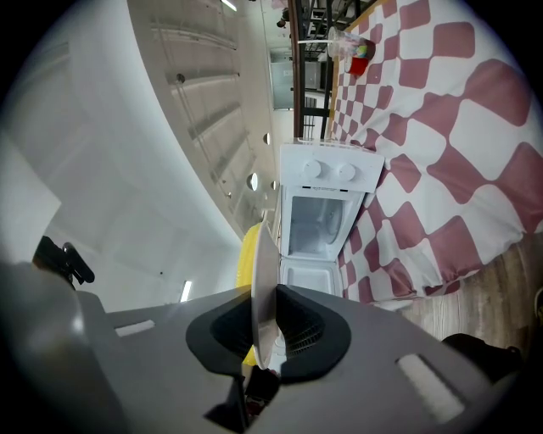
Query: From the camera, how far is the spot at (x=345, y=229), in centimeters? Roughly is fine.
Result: 40
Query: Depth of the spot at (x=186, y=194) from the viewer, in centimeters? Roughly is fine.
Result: 169
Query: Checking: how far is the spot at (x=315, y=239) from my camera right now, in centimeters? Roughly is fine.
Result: 62
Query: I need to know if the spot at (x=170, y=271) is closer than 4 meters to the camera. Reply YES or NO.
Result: YES
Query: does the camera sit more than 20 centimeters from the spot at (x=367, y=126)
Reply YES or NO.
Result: YES
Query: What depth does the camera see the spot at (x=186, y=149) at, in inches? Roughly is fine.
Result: 45
